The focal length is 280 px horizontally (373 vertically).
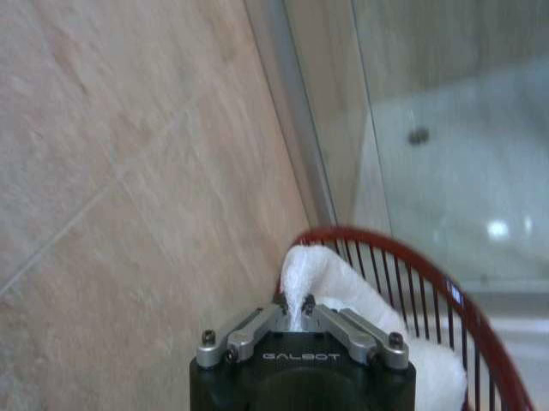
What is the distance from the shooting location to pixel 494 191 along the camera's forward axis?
1.263ft

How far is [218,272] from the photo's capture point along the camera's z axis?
25.5 cm

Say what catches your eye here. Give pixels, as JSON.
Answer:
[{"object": "towel", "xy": [330, 275]}]

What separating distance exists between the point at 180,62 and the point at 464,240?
435mm

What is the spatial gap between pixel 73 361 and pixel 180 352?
76 millimetres

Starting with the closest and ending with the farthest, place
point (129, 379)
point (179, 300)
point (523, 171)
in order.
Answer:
point (129, 379) → point (179, 300) → point (523, 171)

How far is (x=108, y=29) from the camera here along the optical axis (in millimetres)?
182

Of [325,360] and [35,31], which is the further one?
[35,31]

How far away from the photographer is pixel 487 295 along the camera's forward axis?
0.437m

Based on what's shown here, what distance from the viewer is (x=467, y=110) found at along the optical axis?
1.203 ft

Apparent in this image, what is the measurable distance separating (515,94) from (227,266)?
37.7cm

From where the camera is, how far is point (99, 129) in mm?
172

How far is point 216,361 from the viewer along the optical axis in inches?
4.72

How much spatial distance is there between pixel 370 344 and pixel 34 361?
0.161 meters

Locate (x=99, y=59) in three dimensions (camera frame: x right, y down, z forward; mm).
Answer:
(-115, -71, 175)

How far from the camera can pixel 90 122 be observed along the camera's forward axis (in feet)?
0.549

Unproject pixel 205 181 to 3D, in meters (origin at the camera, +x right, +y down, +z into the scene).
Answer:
(-0.069, -0.019, 0.258)

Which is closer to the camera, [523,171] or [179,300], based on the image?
[179,300]
